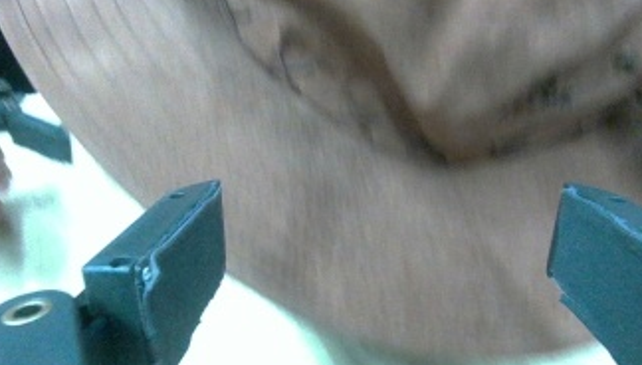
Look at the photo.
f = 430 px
Estimate the distance between the camera and the surface at (14, 252). (Unit: m) Digits only. 0.313
Has the surface at (575, 199) got more than 0.2 m of space between it and the camera? No.
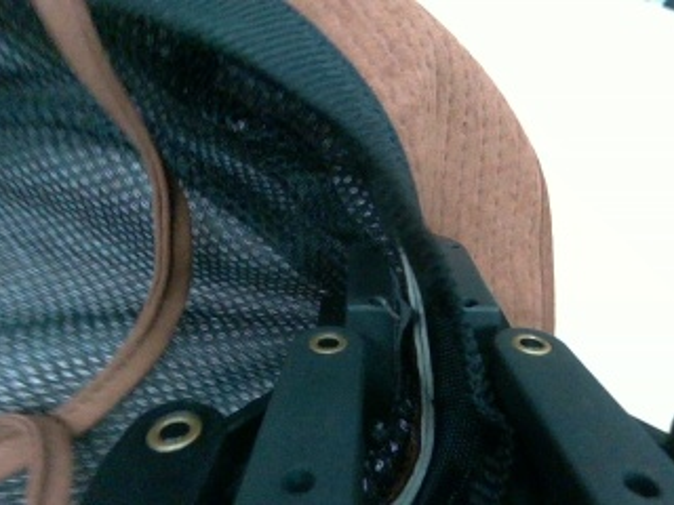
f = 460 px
Estimate the distance between the camera and the surface at (127, 276). (Unit: m) Digits only. 0.125
Has the surface at (85, 386) got more than 0.21 m of space between it and the camera? No.
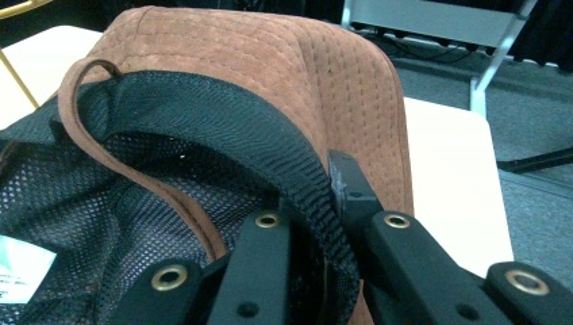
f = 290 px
Estimate the distance between the camera and the surface at (400, 236). (Unit: m) Digits only. 0.067
Has the surface at (545, 38) got more than 3 m of space between it and the camera? No.
